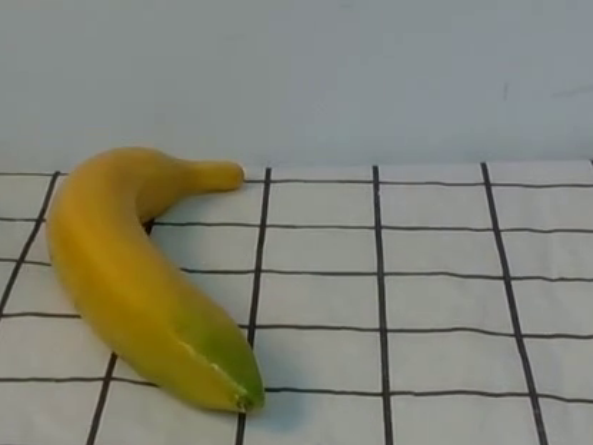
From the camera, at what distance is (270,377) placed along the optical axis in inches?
18.08

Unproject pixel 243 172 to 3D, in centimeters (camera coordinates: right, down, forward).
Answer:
(-2.5, -2.4, 61.4)

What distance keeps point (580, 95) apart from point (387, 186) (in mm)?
94

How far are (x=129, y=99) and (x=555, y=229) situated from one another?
19.6 centimetres

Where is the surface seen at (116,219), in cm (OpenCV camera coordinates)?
(-6.8, -0.1, 49.0)

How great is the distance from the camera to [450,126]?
60.8cm

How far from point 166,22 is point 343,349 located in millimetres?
183

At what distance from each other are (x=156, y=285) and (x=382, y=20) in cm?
19.2

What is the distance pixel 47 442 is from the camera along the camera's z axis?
0.424m

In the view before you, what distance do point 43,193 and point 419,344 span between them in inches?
8.12

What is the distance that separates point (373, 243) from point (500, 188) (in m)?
0.079

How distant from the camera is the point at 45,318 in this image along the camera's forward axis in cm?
49.5

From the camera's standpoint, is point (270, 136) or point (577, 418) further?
point (270, 136)

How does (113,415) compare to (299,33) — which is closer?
(113,415)

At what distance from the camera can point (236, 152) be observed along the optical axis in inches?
24.02

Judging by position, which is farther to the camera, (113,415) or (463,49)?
(463,49)

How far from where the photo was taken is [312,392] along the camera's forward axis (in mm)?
452

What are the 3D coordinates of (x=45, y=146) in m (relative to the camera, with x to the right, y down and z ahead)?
(-0.118, -0.036, 0.604)

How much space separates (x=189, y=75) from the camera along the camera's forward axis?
589mm

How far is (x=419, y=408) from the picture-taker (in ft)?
1.455

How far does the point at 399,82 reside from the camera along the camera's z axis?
0.595 meters
